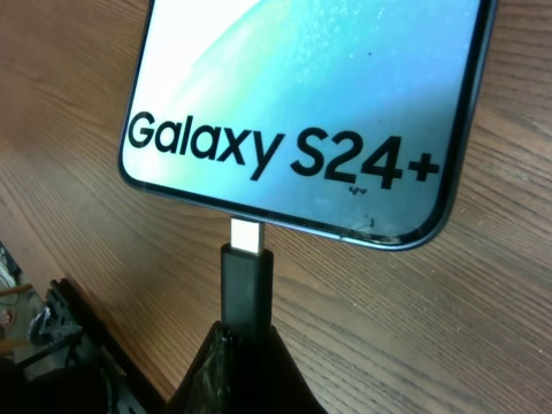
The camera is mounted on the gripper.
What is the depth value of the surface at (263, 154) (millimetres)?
74 millimetres.
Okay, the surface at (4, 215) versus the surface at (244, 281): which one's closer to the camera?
The surface at (244, 281).
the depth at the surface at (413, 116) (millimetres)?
65 millimetres.
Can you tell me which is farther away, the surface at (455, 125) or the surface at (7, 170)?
The surface at (7, 170).
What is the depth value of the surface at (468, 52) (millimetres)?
63 millimetres.
